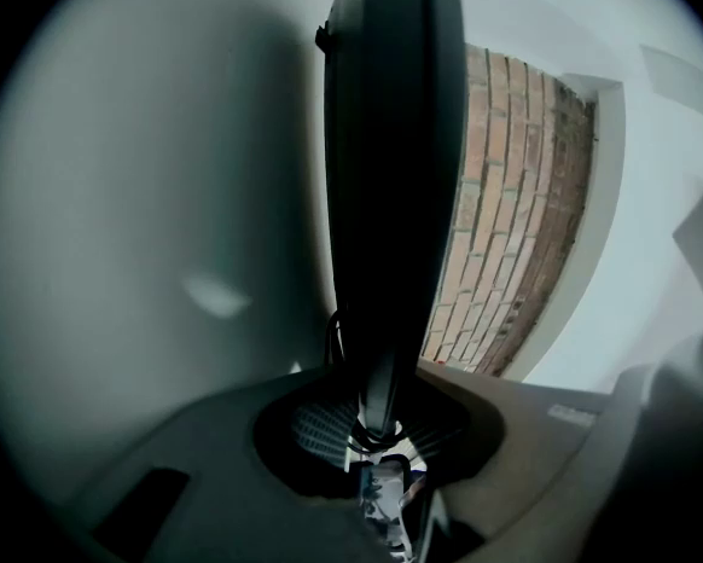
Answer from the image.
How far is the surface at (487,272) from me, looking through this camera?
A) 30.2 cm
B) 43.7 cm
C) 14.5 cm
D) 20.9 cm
B

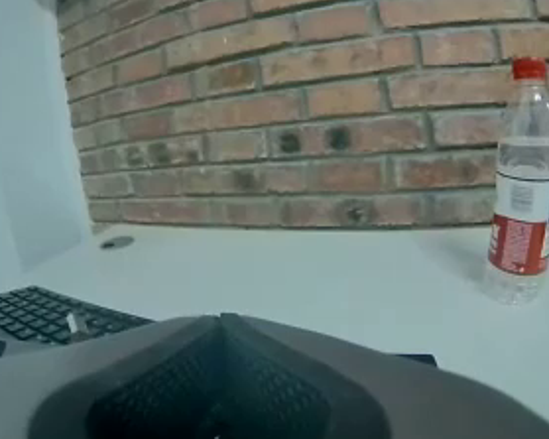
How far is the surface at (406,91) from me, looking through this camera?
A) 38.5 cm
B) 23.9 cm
A

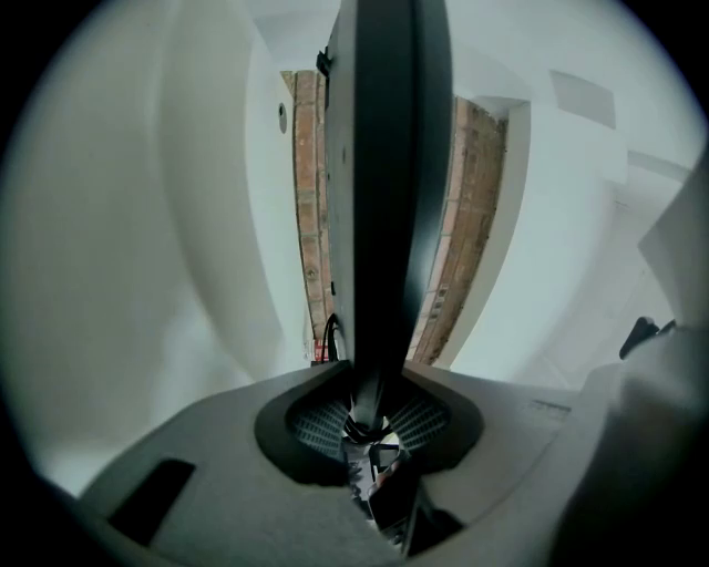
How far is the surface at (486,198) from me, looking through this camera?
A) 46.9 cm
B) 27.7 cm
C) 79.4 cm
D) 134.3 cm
A

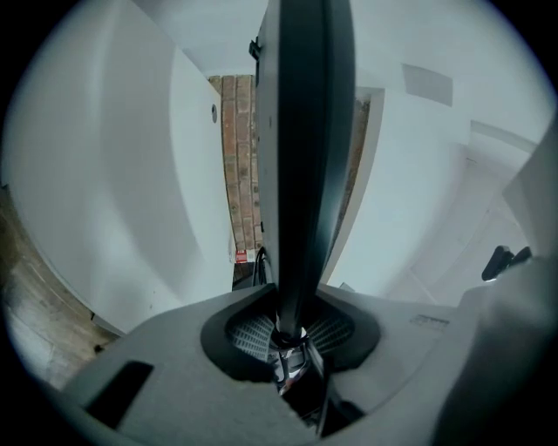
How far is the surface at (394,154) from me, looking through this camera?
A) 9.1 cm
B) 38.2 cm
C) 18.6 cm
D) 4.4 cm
B

